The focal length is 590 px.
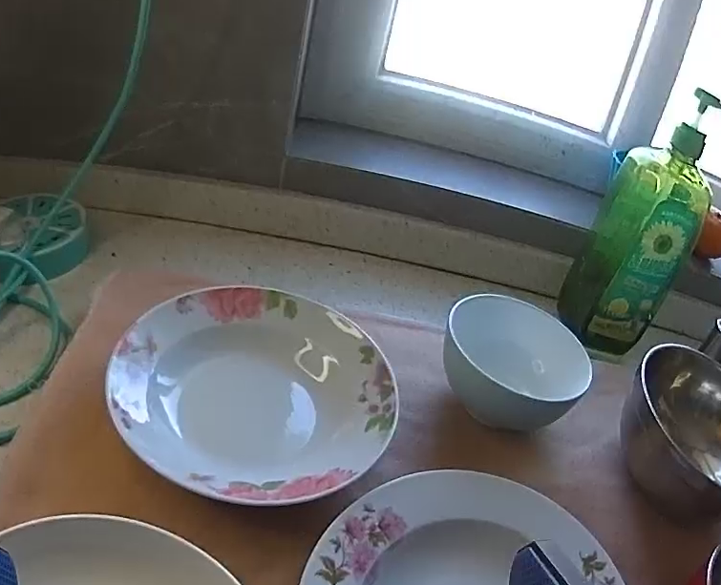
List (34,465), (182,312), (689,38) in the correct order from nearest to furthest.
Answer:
(34,465) < (182,312) < (689,38)

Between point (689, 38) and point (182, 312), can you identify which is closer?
point (182, 312)

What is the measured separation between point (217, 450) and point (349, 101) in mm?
431

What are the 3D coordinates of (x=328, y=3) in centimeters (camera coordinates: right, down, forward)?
(-2.2, -30.1, 55.7)

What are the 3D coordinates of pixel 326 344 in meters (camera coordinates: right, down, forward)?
(-0.023, 0.034, 0.393)

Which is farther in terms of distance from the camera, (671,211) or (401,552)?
(671,211)

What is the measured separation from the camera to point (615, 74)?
0.620 m

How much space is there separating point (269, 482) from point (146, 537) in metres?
0.077

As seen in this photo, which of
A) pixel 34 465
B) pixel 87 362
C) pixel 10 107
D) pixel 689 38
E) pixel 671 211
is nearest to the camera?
pixel 34 465

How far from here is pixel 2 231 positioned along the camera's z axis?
16.36 inches

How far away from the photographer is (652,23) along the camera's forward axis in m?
0.559

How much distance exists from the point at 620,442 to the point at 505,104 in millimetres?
399

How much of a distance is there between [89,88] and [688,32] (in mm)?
644

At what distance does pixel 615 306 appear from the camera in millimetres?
522

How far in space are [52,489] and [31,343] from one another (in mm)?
163

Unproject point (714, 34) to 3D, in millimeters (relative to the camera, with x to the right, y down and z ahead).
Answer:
(458, -337, 596)

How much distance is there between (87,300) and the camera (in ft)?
1.466

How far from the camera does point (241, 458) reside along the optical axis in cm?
32.1

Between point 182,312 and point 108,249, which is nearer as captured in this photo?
point 182,312

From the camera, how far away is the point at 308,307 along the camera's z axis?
402 mm

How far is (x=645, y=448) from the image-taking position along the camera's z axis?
1.146ft

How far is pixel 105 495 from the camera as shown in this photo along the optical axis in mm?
282

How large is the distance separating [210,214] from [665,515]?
0.481 m
